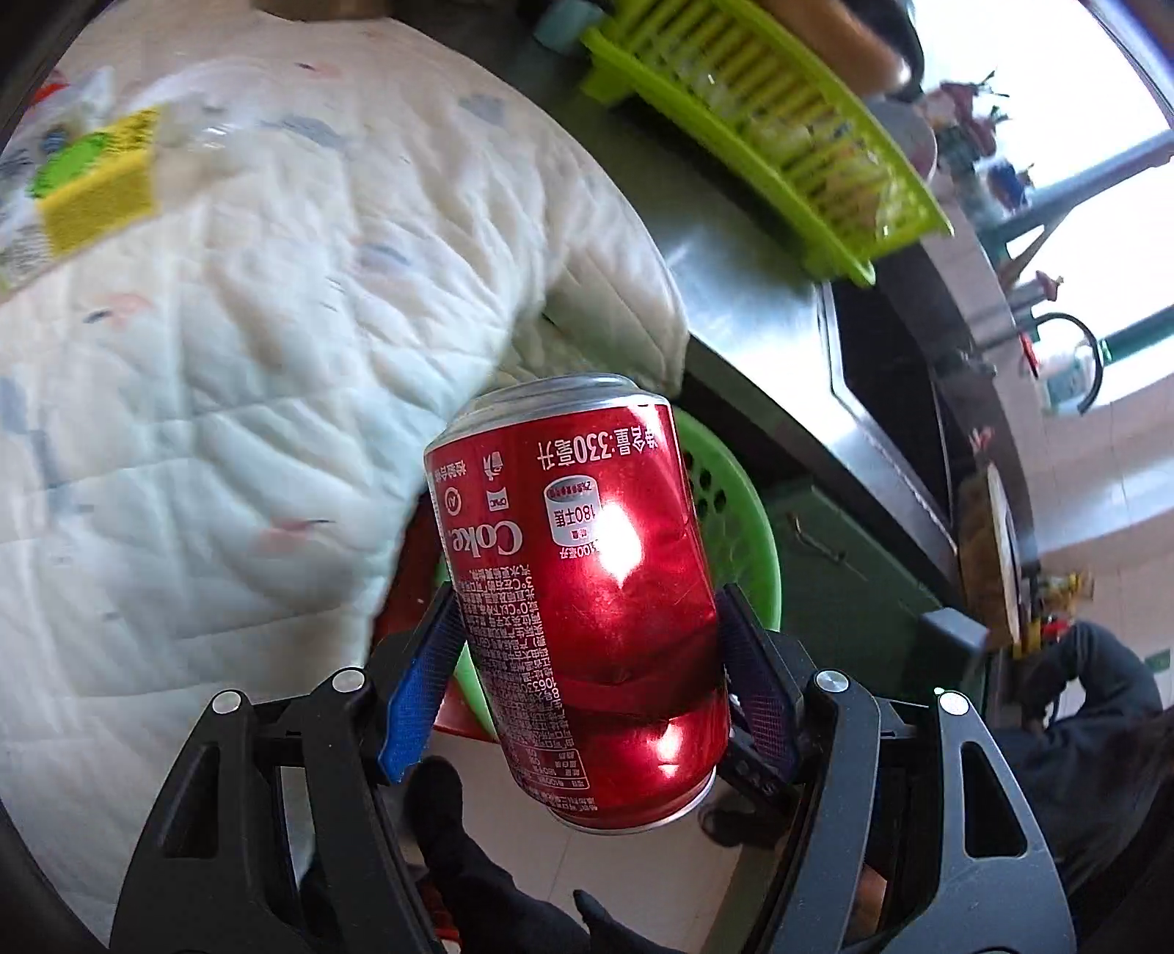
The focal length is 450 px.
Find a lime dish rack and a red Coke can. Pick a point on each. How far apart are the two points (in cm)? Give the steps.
Lime dish rack: pixel (771, 125), depth ≈ 29.8 cm
Red Coke can: pixel (588, 588), depth ≈ 8.6 cm
Offset in the image plane ≈ 37.9 cm
Depth offset = 29.8 − 8.6 = 21.2 cm
Total distance = √(offset in the image plane² + depth offset²) = √(37.9² + 21.2²) = 43.4 cm
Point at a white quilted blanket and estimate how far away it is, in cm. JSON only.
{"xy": [221, 368], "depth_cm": 12.1}
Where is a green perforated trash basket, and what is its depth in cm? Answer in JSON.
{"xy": [734, 514], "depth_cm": 37.1}
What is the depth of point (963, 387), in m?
0.73
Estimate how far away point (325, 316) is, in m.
0.15
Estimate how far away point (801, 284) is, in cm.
41.4
